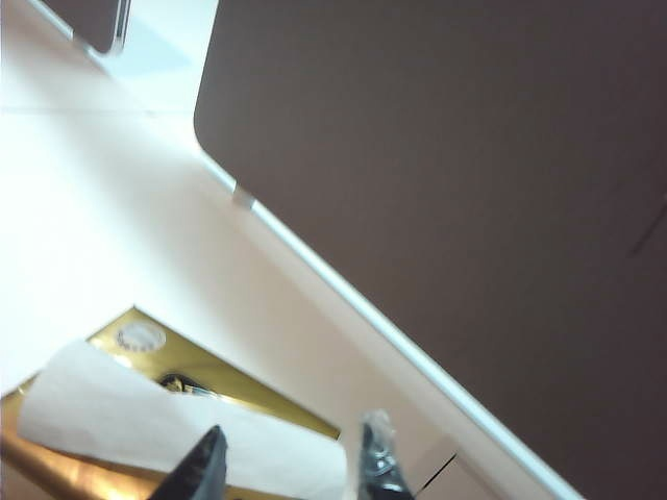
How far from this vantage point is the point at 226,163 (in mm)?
501

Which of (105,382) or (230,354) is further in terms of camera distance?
(230,354)

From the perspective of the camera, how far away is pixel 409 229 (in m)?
0.366

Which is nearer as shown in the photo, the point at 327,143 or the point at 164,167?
the point at 327,143

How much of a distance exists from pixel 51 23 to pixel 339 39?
600 mm

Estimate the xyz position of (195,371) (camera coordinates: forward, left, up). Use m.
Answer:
(0.241, 0.073, -0.062)

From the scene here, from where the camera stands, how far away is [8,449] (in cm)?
18.5

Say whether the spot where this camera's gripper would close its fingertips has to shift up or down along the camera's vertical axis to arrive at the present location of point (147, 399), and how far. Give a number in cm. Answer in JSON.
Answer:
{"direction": "down", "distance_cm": 2.1}

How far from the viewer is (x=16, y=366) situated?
0.894 ft

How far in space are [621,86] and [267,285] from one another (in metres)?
0.294

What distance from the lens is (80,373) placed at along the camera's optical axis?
19.3 centimetres

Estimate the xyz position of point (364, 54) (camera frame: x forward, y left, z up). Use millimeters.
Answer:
(361, -19, 147)

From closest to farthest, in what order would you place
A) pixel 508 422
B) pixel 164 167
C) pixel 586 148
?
pixel 586 148 → pixel 508 422 → pixel 164 167

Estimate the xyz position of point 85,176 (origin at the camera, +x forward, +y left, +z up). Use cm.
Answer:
(44.7, 23.8, 6.8)

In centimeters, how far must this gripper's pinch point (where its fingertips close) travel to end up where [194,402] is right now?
10.6

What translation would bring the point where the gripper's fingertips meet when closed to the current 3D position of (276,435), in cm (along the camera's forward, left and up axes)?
(9.7, 1.7, -3.9)

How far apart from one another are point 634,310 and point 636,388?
0.158 feet

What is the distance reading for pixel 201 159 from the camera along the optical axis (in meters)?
0.560

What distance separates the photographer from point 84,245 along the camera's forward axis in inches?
14.69

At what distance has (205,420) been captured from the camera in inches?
7.37

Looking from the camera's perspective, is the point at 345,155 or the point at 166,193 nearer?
the point at 345,155

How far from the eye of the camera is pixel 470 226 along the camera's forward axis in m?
0.332

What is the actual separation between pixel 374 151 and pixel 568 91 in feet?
0.469

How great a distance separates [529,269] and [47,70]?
0.616 metres

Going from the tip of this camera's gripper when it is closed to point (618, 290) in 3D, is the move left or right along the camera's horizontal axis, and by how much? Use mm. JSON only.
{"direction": "right", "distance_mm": 173}

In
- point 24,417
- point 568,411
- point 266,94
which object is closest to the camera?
point 24,417

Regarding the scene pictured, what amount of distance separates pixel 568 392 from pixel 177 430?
0.815 feet
